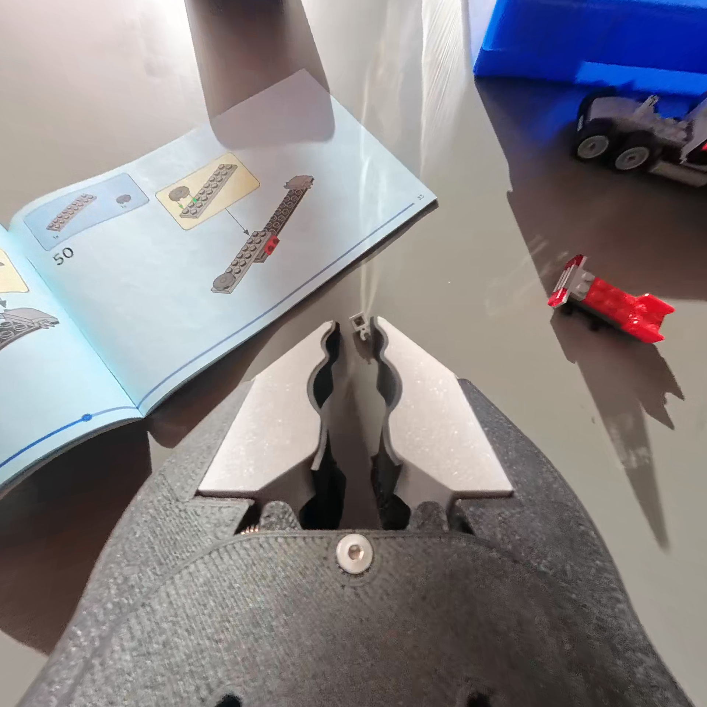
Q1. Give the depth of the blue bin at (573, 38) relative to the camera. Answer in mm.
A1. 167 millimeters.

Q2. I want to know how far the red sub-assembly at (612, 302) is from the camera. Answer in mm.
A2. 154 millimeters.

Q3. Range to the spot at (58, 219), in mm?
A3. 154 millimeters.

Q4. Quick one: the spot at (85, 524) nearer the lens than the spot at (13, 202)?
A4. Yes.

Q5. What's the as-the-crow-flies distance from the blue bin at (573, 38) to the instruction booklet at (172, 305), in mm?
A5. 264 millimeters.

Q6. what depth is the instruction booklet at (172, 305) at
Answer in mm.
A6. 150 millimeters.

